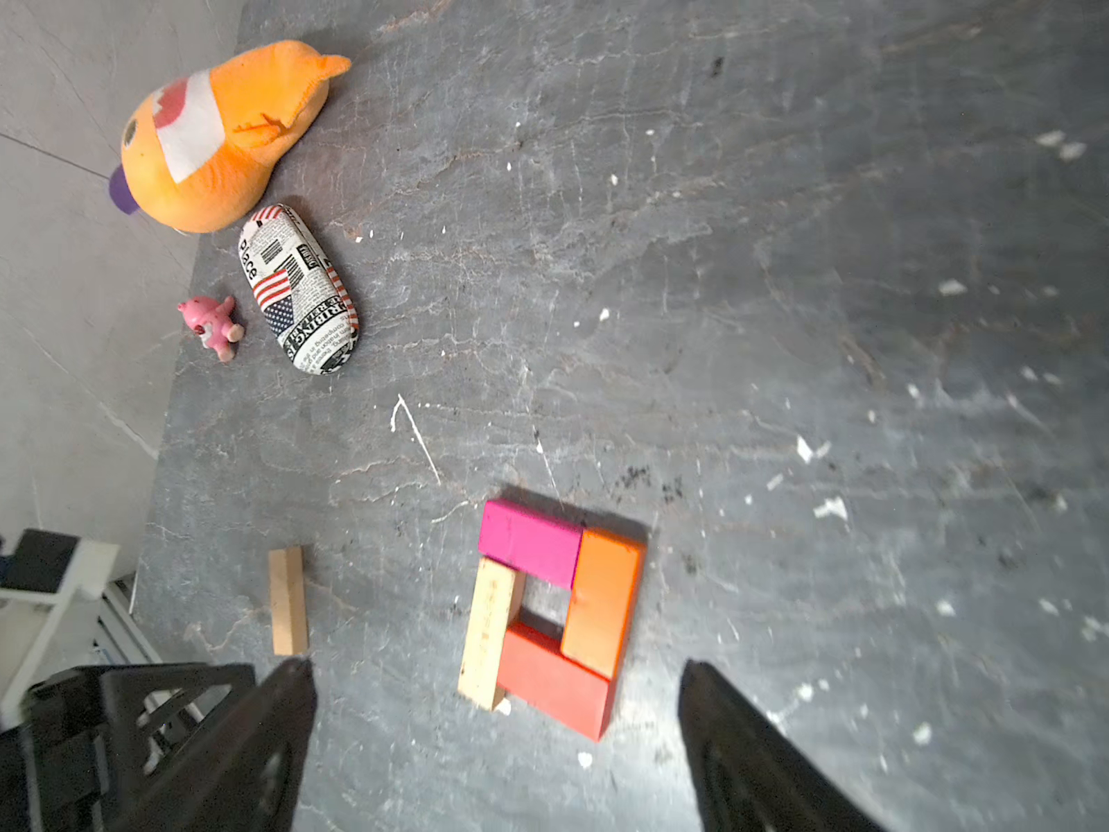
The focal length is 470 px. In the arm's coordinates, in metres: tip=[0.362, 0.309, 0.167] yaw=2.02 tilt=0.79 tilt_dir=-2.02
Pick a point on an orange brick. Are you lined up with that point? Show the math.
Orange brick: at (602, 602)
Spot straight below the gripper: (675, 566)
Offset right in the image ≈ -0.032 m
Offset up in the image ≈ -0.017 m
Image right, in the arm's axes = (cos(yaw), sin(yaw)) = (cos(2.02), sin(2.02)) = (-0.434, 0.901)
Image up, in the arm's axes = (-sin(yaw), cos(yaw)) = (-0.901, -0.434)
Move = offset right × image right + offset up × image up = -0.032 × (-0.434, 0.901) + (-0.017) × (-0.901, -0.434) = (0.029, -0.021) m
New position = tip + move = (0.362, 0.309) + (0.029, -0.021) = (0.391, 0.288) m
Length of the move = √(0.029² + (-0.021)²) = 0.036 m
Lined up (within 0.02 m)? 0.036 ≥ 0.02, so no
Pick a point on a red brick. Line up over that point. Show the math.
Red brick: at (554, 685)
Spot straight below the gripper: (675, 566)
Offset right in the image ≈ -0.060 m
Offset up in the image ≈ -0.059 m
Image right, in the arm's axes = (cos(yaw), sin(yaw)) = (cos(2.02), sin(2.02)) = (-0.434, 0.901)
Image up, in the arm's axes = (-sin(yaw), cos(yaw)) = (-0.901, -0.434)
Move = offset right × image right + offset up × image up = -0.060 × (-0.434, 0.901) + (-0.059) × (-0.901, -0.434) = (0.079, -0.028) m
New position = tip + move = (0.362, 0.309) + (0.079, -0.028) = (0.441, 0.281) m
Length of the move = √(0.079² + (-0.028)²) = 0.084 m
Already lined up (within 0.02 m)? 0.084 ≥ 0.02, so no
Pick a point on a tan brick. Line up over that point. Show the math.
Tan brick: at (491, 633)
Spot straight below the gripper: (675, 566)
Offset right in the image ≈ -0.099 m
Offset up in the image ≈ -0.041 m
Image right, in the arm's axes = (cos(yaw), sin(yaw)) = (cos(2.02), sin(2.02)) = (-0.434, 0.901)
Image up, in the arm's axes = (-sin(yaw), cos(yaw)) = (-0.901, -0.434)
Move = offset right × image right + offset up × image up = -0.099 × (-0.434, 0.901) + (-0.041) × (-0.901, -0.434) = (0.080, -0.071) m
New position = tip + move = (0.362, 0.309) + (0.080, -0.071) = (0.442, 0.238) m
Length of the move = √(0.080² + (-0.071)²) = 0.107 m
Already lined up (within 0.02 m)? 0.107 ≥ 0.02, so no
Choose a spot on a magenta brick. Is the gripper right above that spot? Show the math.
Magenta brick: at (529, 541)
Spot straight below the gripper: (675, 566)
Offset right in the image ≈ -0.073 m
Offset up in the image ≈ 0.008 m
Image right, in the arm's axes = (cos(yaw), sin(yaw)) = (cos(2.02), sin(2.02)) = (-0.434, 0.901)
Image up, in the arm's axes = (-sin(yaw), cos(yaw)) = (-0.901, -0.434)
Move = offset right × image right + offset up × image up = -0.073 × (-0.434, 0.901) + 0.008 × (-0.901, -0.434) = (0.024, -0.069) m
New position = tip + move = (0.362, 0.309) + (0.024, -0.069) = (0.386, 0.240) m
Length of the move = √(0.024² + (-0.069)²) = 0.073 m
Lined up (within 0.02 m)? 0.073 ≥ 0.02, so no
